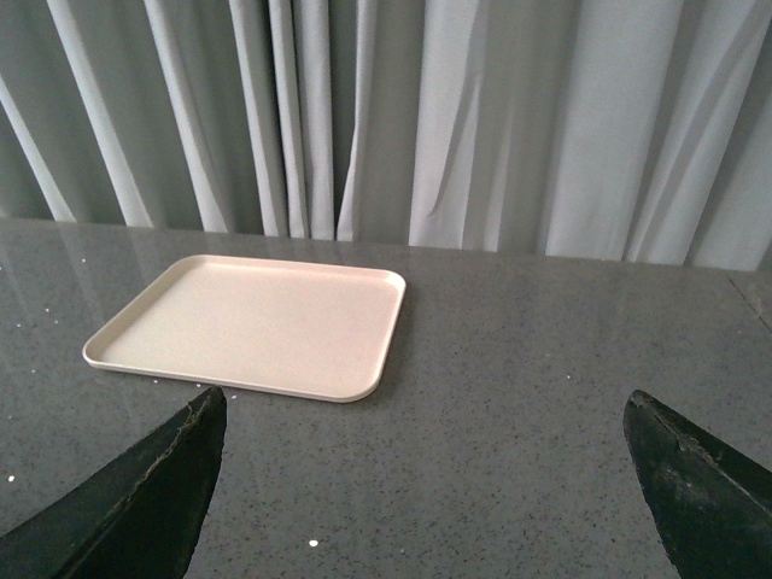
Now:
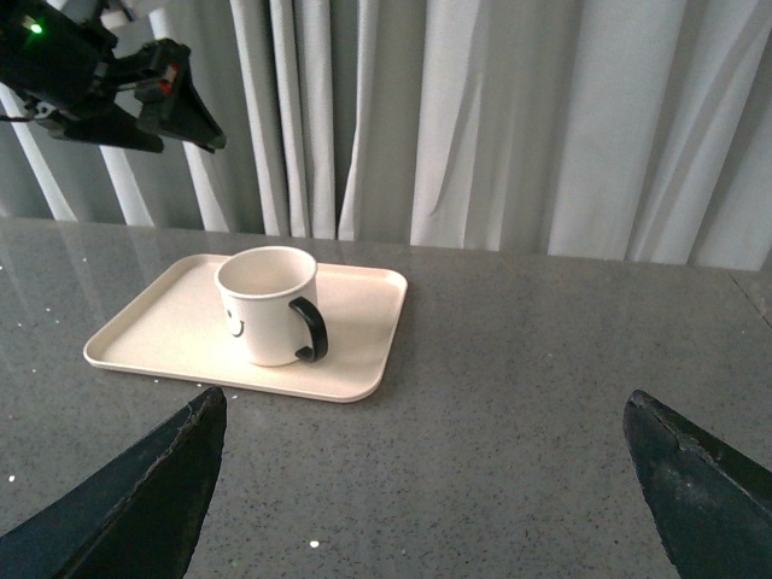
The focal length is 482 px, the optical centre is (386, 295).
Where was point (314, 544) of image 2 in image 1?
[313, 543]
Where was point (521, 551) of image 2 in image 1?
[519, 550]
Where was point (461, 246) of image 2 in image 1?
[459, 247]
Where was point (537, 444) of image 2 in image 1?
[535, 443]
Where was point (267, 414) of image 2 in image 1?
[266, 414]
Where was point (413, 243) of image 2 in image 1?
[411, 243]
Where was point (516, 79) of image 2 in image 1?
[514, 80]
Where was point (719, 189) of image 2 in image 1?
[716, 190]
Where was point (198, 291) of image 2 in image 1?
[197, 292]
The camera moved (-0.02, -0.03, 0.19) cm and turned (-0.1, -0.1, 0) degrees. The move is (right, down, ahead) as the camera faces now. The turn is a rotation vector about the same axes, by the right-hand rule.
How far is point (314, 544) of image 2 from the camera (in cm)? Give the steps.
In image 1: (313, 543)
Lens distortion: small
Corrected for the turn = (313, 543) rotated by (0.1, 0.1, 0) degrees = (314, 542)
Shift in y = 542 - 544 = -2 px, too small to triangulate
Depth ~ 31.9 cm
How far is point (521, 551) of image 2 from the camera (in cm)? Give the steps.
In image 1: (519, 550)
Lens distortion: small
Corrected for the turn = (519, 550) rotated by (0.1, 0.1, 0) degrees = (520, 549)
Shift in y = 549 - 551 = -2 px, too small to triangulate
Depth ~ 31.4 cm
